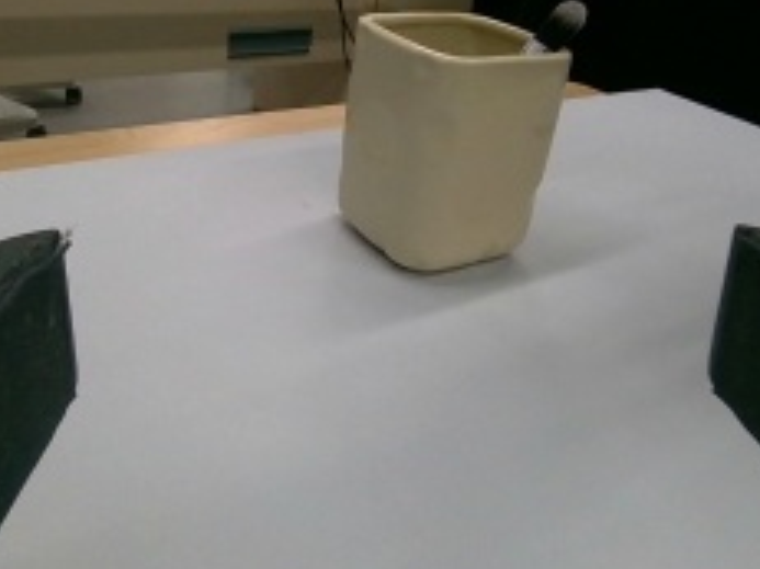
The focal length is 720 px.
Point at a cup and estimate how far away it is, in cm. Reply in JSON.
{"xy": [452, 103], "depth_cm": 29.8}
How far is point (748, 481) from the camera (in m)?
0.245
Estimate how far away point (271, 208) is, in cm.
39.2
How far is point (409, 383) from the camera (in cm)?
27.4
